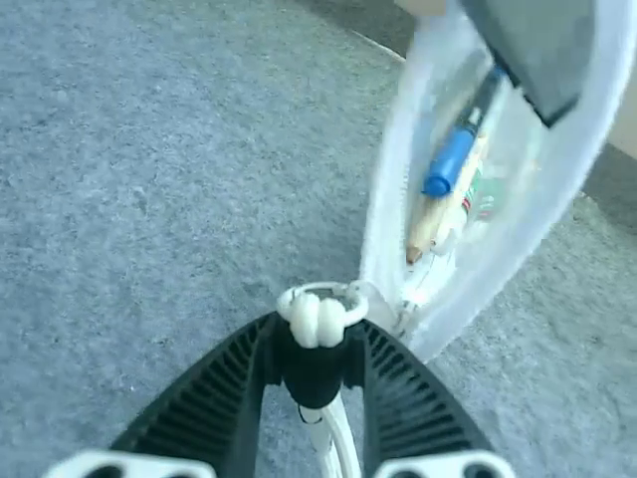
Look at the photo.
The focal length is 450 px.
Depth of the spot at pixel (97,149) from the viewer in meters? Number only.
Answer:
0.303
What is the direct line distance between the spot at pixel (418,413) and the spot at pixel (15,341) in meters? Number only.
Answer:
0.211
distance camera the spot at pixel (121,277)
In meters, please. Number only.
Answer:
0.246
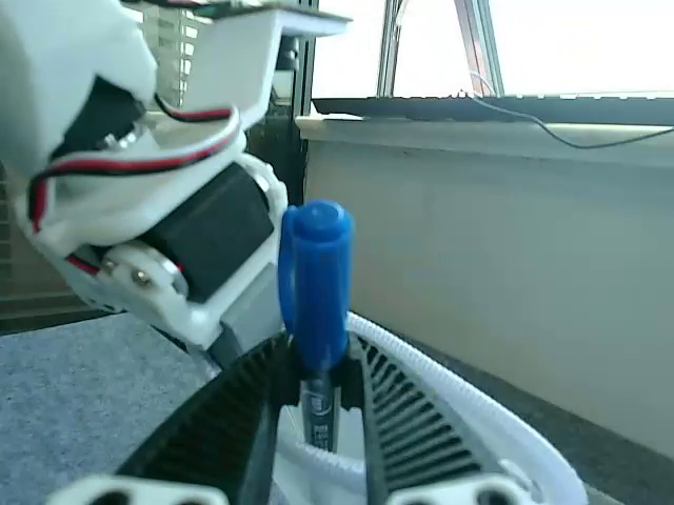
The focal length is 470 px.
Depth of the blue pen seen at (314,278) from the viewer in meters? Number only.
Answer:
0.107
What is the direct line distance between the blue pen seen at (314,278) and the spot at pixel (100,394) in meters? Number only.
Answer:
0.398
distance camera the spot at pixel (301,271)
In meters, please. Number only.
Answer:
0.107
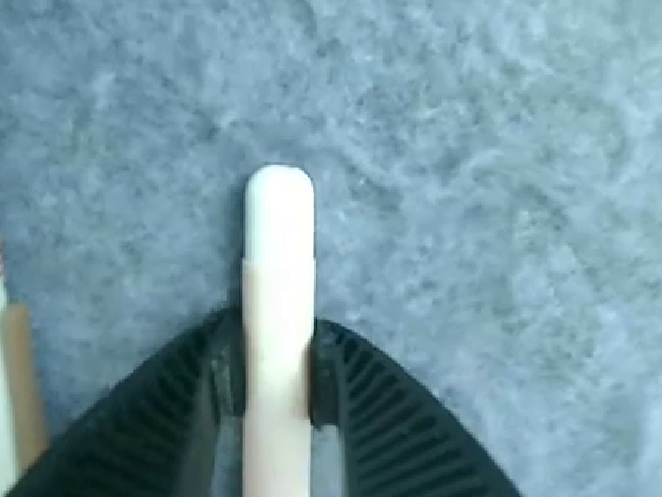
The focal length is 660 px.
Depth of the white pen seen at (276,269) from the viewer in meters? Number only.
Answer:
0.122
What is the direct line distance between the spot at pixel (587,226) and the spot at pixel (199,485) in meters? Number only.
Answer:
0.085
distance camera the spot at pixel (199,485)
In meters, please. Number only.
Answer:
0.100
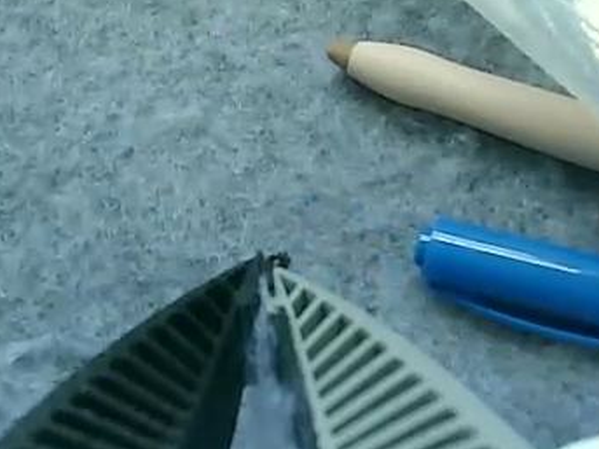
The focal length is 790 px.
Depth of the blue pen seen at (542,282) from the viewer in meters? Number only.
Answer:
0.143
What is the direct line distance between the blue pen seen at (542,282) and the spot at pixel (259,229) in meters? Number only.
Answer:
0.055
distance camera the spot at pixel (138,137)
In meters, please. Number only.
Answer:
0.170
